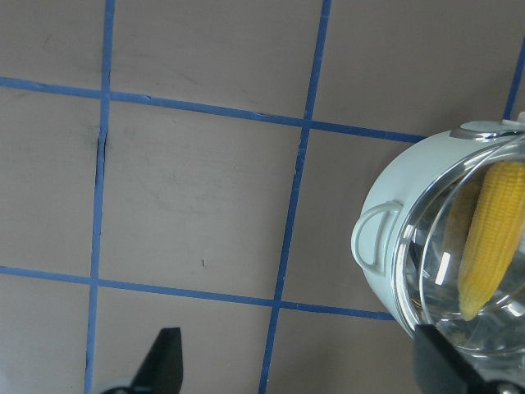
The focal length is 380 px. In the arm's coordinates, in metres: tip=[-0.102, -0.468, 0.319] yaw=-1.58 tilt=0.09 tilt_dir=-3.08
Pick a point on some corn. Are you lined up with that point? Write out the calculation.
Corn: pixel (498, 221)
Spot straight below the gripper: (272, 193)
Offset right in the image: about 0.230 m
Offset up in the image: about -0.015 m
Image right, in the arm's axes = (cos(yaw), sin(yaw)) = (cos(-1.58), sin(-1.58)) = (-0.009, -1.000)
Image up, in the arm's axes = (-sin(yaw), cos(yaw)) = (1.000, -0.009)
Move = offset right * image right + offset up * image up = 0.230 * (-0.009, -1.000) + (-0.015) * (1.000, -0.009) = (-0.017, -0.230) m
Target = tip + move = (-0.102, -0.468) + (-0.017, -0.230) = (-0.119, -0.698) m
Length of the move = sqrt((-0.017)^2 + (-0.230)^2) = 0.231 m
Lined up (within 0.02 m)? 0.231 >= 0.02, so no
